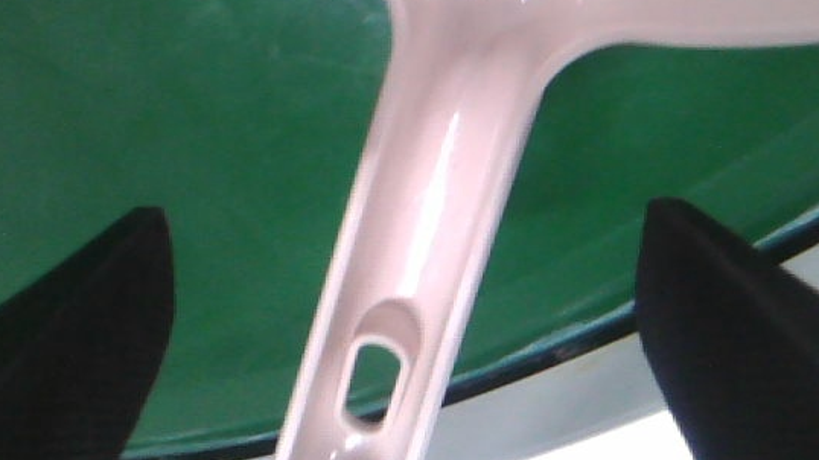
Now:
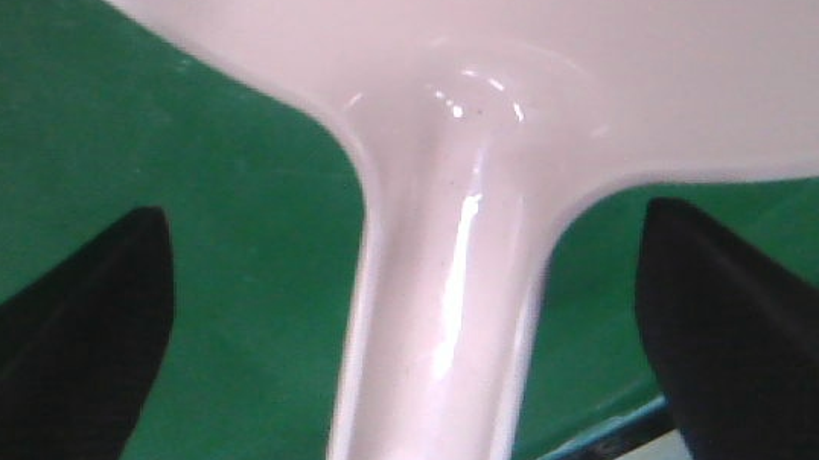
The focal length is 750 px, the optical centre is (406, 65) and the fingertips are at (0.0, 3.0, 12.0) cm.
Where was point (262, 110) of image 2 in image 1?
out of view
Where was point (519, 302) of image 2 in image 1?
[504, 150]
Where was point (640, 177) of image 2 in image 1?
[614, 36]
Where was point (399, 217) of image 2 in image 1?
[419, 70]
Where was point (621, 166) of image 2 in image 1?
[600, 27]
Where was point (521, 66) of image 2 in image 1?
out of view
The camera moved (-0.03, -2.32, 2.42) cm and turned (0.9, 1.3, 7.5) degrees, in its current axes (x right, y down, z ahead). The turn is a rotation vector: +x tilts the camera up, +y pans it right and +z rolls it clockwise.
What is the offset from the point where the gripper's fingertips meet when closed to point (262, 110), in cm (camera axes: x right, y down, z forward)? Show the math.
Match in image 1: out of view, so can't triangulate
Depth ≈ 20.1 cm
Right of the camera = (x − centre x) × depth ÷ focal length = (262 − 406) × 20.1 ÷ 750 = -3.9 cm
Down from the camera = (y − centre y) × depth ÷ focal length = (110 − 65) × 20.1 ÷ 750 = 1.2 cm
From the fingertips = (right, down, depth) − fingertips = (-3.9, 1.2, 20.1) − (0.0, 3.0, 12.0) = (-3.9, -1.8, 8.1) cm
Would closing now pinch that exact spot? no
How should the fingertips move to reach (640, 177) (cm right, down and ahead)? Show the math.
Match in image 1: (614, 36)
Lens distortion: small
With the camera's turn undone = (614, 36) rotated by (-0.9, -1.3, -7.5) degrees = (591, 22)
Parallax in y = 22 − 177 = -155 px
Pixels from centre = 22 − 65 = -43 px
Depth = (focal length × move down − pixels from centre × move ahead) ÷ parallax = (750 × (-2.32) − (-43) × 2.42) ÷ (-155) = (-1740 − (-104.06)) ÷ (-155) = -1635.94 ÷ (-155) = 10.6 cm
Right of the camera = (x − centre x) × depth ÷ focal length = (640 − 406) × 10.6 ÷ 750 = 3.3 cm
Down from the camera = (y − centre y) × depth ÷ focal length = (177 − 65) × 10.6 ÷ 750 = 1.6 cm
From the fingertips = (right, down, depth) − fingertips = (3.3, 1.6, 10.6) − (0.0, 3.0, 12.0) = (3.3, -1.4, -1.4) cm
Would closing now pinch that exact spot? no
